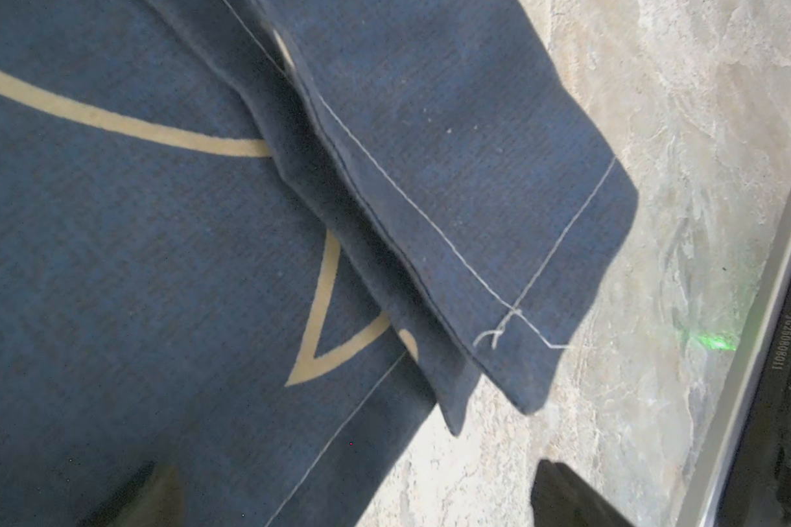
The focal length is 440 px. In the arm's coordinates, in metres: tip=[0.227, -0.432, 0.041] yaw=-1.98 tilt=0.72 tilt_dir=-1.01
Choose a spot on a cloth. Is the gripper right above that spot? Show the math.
Cloth: pixel (192, 180)
Where the gripper would land: (328, 430)
Error right in the image ≈ -0.037 m
Error up in the image ≈ 0.059 m
Image right, in the arm's axes = (cos(yaw), sin(yaw)) = (cos(-1.98), sin(-1.98)) = (-0.398, -0.917)
Image up, in the arm's axes = (-sin(yaw), cos(yaw)) = (0.917, -0.398)
Move = error right × image right + error up × image up = -0.037 × (-0.398, -0.917) + 0.059 × (0.917, -0.398) = (0.069, 0.010) m
New position = tip + move = (0.227, -0.432) + (0.069, 0.010) = (0.296, -0.422) m
Distance to move = √(0.069² + 0.010²) = 0.070 m
Lined up (within 0.02 m)? 0.070 ≥ 0.02, so no
